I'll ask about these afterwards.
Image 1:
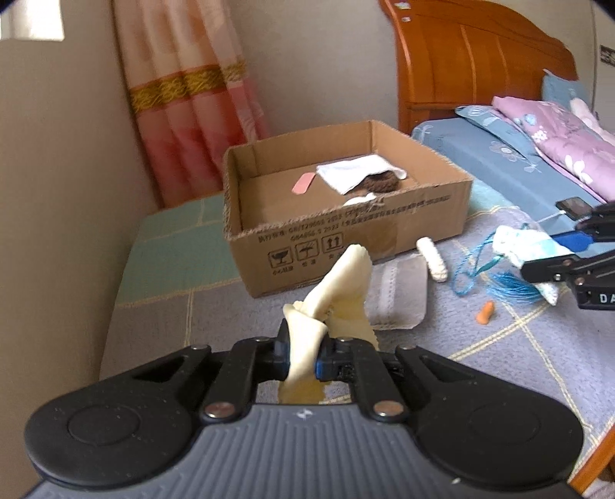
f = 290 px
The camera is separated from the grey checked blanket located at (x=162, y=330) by 256 mm.
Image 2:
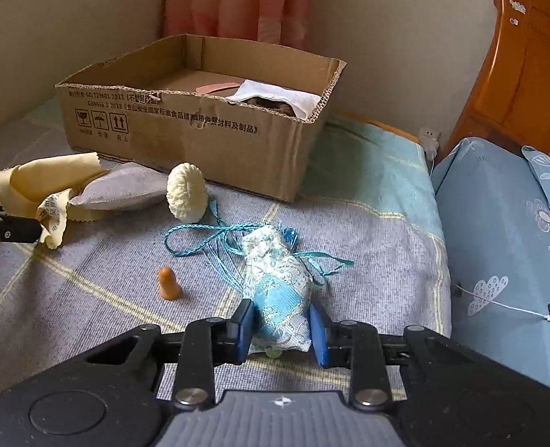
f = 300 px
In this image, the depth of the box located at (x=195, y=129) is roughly 219 mm.
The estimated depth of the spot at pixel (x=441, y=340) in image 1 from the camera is 213 mm.
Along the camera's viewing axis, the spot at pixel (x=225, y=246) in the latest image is 212 mm out.
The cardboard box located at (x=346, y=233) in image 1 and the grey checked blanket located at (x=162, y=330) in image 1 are 203 mm apart.
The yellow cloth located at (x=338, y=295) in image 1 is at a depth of 136 mm.
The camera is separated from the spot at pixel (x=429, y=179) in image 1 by 334 mm.
